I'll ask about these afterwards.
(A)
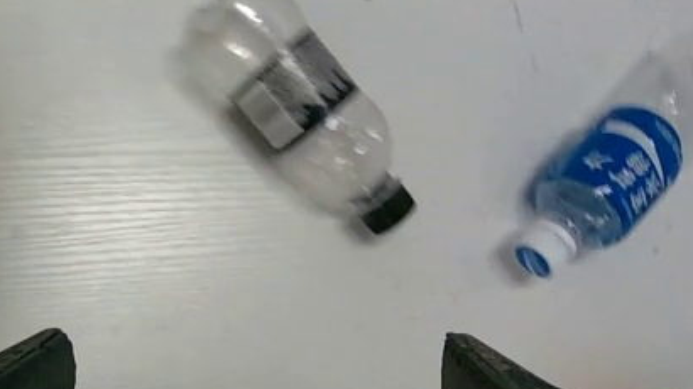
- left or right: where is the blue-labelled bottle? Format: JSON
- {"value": "right"}
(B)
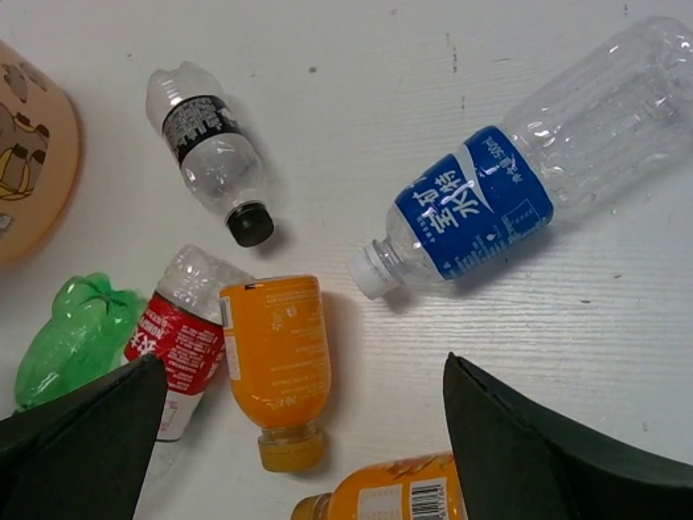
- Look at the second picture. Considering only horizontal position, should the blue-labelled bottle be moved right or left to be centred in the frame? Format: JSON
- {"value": "left"}
